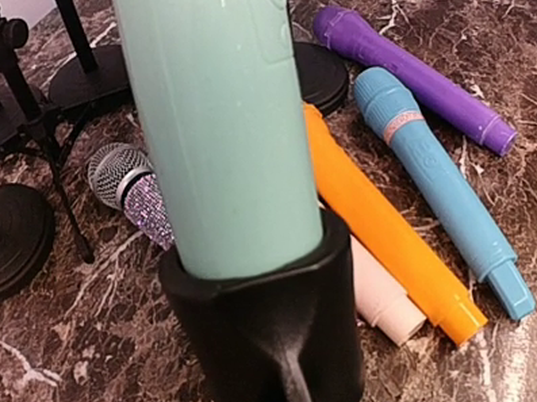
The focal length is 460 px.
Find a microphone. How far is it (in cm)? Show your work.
Pixel: (391, 113)
Edges: (429, 204), (465, 180)
Apparent size = sqrt((465 - 429)^2 + (204 - 180)^2) = 43 px
Real size: about 3.1 cm
Depth = focal length * real size / apparent size = 460 * 3.1 / 43 = 33.2 cm
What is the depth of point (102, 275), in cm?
31.2
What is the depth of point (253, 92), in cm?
8.0
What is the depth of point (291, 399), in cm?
8.2
